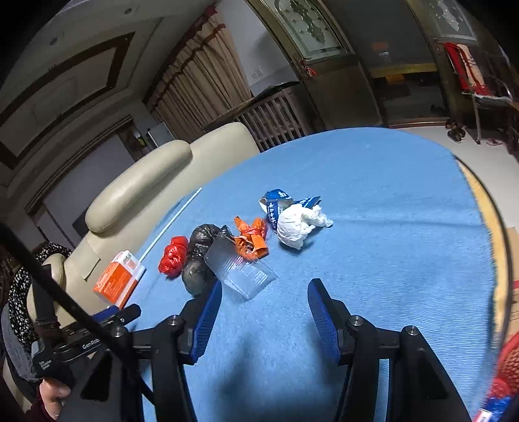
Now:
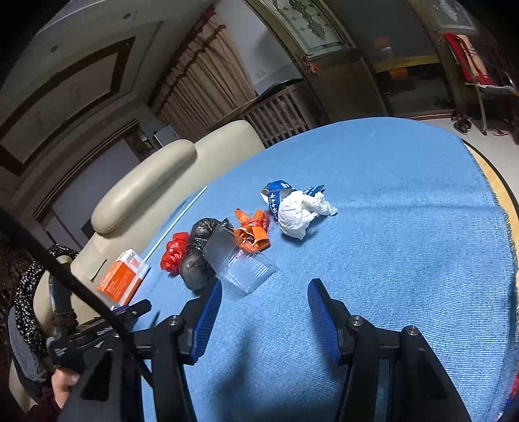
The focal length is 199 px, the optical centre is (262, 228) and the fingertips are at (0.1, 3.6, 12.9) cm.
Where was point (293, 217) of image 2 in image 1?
[292, 229]
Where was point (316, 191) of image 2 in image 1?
[313, 202]
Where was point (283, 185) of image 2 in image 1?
[281, 194]
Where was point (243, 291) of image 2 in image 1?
[244, 296]
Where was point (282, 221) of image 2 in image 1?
[281, 232]
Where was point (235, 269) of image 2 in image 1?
[235, 276]
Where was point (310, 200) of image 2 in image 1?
[309, 213]
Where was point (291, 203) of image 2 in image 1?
[290, 216]
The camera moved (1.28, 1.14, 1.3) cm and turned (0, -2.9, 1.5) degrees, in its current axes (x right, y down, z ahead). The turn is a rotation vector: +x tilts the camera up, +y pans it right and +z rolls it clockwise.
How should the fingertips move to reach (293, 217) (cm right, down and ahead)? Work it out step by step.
In image 1: (292, 229)
Lens distortion: small
Without the rotation = (292, 229) rotated by (0, 2.9, -1.5) degrees = (302, 228)
Shift in y = 228 - 217 = 11 px
Pixels from centre = 228 - 228 = 0 px
Depth = (focal length * move down - pixels from centre * move ahead) / shift = (199 * 1.14 - 0 * 1.3) / 11 = (226.86 - 0) / 11 = 226.86 / 11 = 20.6 cm
Right of the camera = (x - centre x) * depth / focal length = (293 - 262) * 20.6 / 199 = 3.2 cm
Down from the camera = (y - centre y) * depth / focal length = (217 - 228) * 20.6 / 199 = -1.1 cm
From the fingertips = (right, down, depth) - fingertips = (3.2, -1.1, 20.6) - (0.1, 3.6, 12.9) = (3.1, -4.7, 7.7) cm
Between the fingers? no
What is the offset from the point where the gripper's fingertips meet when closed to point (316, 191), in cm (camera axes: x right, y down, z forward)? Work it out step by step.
In image 1: (313, 202)
Lens distortion: small
Without the rotation = (313, 202) rotated by (0, 2.9, -1.5) degrees = (323, 200)
Shift in y = 200 - 191 = 9 px, too small to triangulate
Estimated depth: about 27.0 cm
Right of the camera: about 7.7 cm
Down from the camera: about -5.2 cm
From the fingertips = (right, down, depth) - fingertips = (7.7, -5.2, 27.0) - (0.1, 3.6, 12.9) = (7.6, -8.8, 14.1) cm
Between the fingers? no
